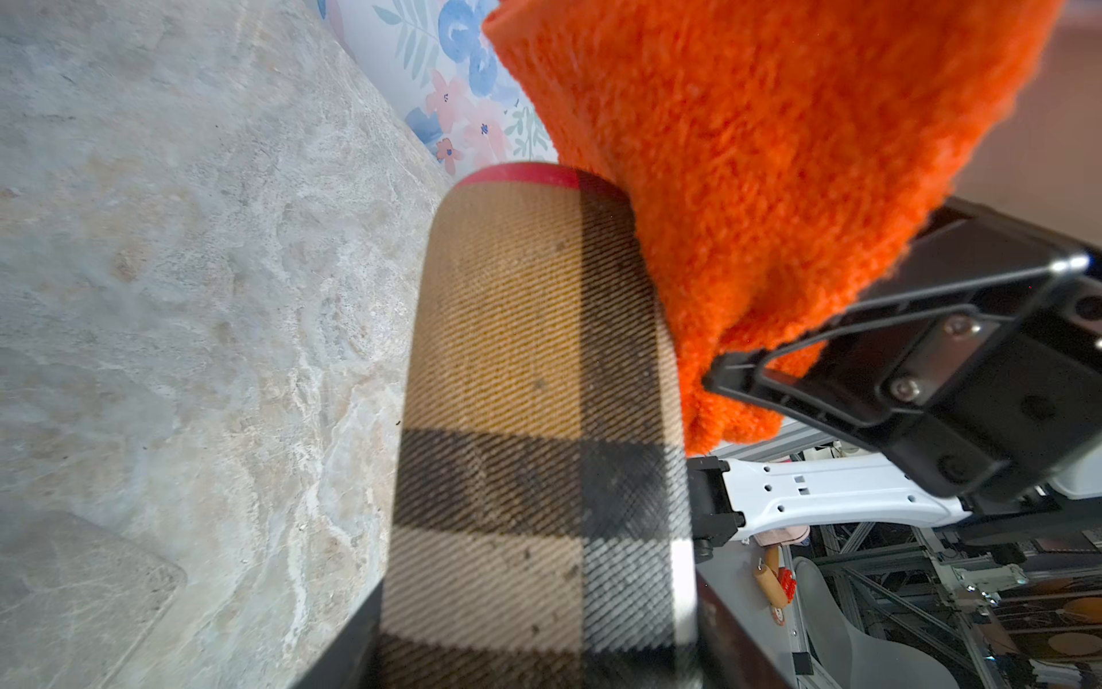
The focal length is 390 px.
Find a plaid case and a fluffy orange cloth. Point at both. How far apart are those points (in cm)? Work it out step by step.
Plaid case: pixel (541, 587), depth: about 6.1 cm
Fluffy orange cloth: pixel (786, 125), depth: about 6.1 cm
Offset across the image: about 7.8 cm
Depth offset = 6.1 - 6.1 = 0.0 cm
Straight-line distance = sqrt(offset across the image^2 + depth offset^2) = sqrt(7.8^2 + 0.0^2) = 7.8 cm
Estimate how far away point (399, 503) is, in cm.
6.5
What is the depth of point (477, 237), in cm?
7.7
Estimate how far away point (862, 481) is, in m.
0.357
